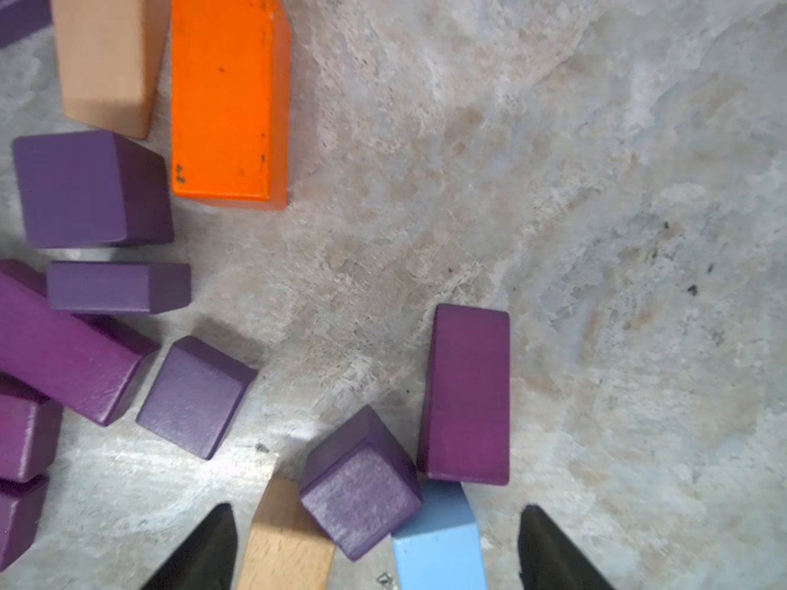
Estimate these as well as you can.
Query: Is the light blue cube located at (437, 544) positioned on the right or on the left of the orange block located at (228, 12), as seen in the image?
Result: right
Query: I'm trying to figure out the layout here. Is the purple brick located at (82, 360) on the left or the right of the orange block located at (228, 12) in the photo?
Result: left
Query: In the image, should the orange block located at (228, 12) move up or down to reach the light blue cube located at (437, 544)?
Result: down
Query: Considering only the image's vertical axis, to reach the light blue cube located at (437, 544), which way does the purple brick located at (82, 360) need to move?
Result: down
